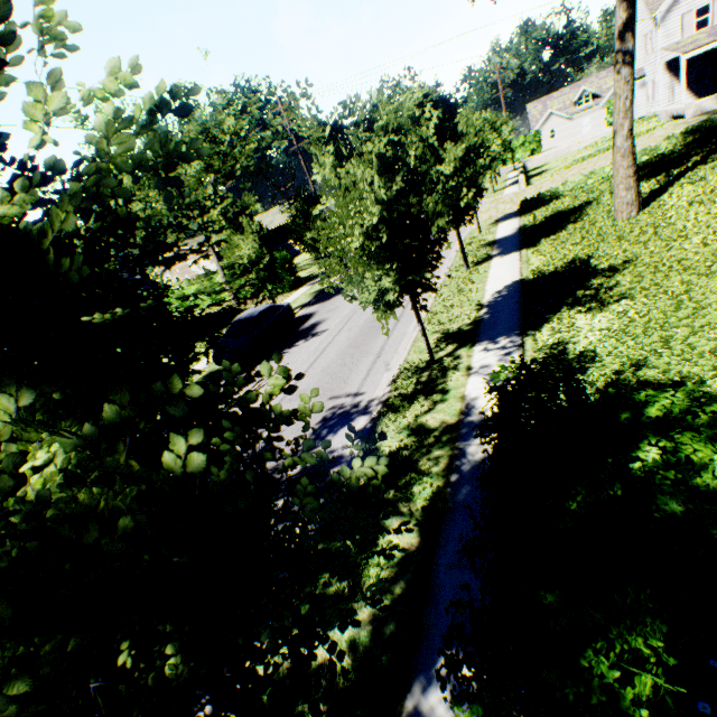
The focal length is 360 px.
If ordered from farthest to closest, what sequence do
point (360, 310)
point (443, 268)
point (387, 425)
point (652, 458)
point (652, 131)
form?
point (652, 131)
point (443, 268)
point (360, 310)
point (387, 425)
point (652, 458)

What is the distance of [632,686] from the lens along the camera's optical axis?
6.81 feet

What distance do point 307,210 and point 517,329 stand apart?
20.0 metres

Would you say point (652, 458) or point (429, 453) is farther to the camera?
point (429, 453)

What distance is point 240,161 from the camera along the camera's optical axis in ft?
71.4

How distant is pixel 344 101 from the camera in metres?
6.50

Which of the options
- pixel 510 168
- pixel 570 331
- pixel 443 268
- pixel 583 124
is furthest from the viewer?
pixel 583 124

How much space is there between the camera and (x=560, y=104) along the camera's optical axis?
62.5m

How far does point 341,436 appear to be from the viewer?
8.25 meters

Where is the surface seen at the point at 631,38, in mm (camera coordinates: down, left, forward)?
(-9626, -8210, 10789)

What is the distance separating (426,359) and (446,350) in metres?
0.61

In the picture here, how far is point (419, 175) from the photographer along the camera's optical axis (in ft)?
23.0

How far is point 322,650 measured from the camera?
4266 mm

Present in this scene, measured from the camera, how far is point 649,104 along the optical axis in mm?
32125

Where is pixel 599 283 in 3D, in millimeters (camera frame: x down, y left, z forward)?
(-2018, -6540, 9711)

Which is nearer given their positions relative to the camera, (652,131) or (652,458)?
(652,458)

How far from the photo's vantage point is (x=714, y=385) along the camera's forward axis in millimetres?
5316

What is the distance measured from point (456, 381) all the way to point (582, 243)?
871 centimetres

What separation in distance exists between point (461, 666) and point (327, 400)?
7.85 m

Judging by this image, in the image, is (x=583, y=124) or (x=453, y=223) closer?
(x=453, y=223)

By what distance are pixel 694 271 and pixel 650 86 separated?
1456 inches

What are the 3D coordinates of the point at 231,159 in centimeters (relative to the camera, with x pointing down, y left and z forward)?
(-1347, 861, 2428)

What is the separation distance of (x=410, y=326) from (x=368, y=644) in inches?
384
